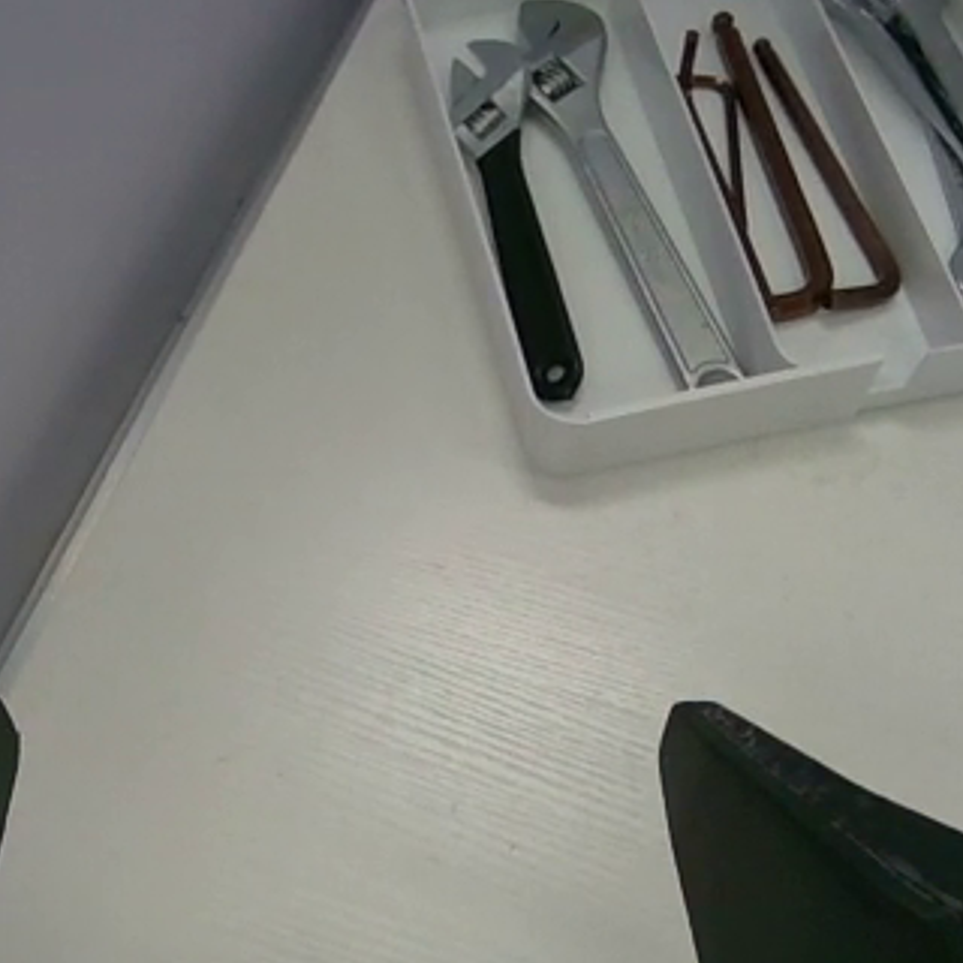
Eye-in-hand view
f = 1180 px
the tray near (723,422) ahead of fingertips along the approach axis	26.1 centimetres
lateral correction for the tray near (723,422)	right
